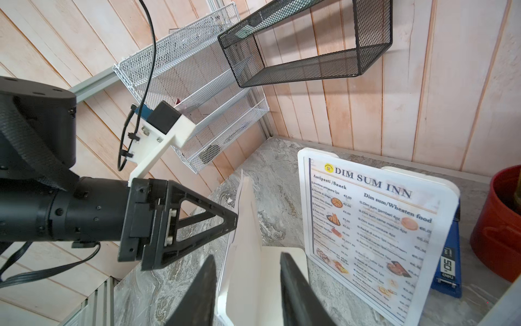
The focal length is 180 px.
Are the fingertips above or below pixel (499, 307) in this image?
above

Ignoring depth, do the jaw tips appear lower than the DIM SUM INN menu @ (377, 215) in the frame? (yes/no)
yes

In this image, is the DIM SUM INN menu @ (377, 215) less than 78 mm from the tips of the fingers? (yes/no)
no

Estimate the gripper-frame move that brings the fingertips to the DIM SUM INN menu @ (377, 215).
149 mm to the right, 61 mm down and 103 mm forward

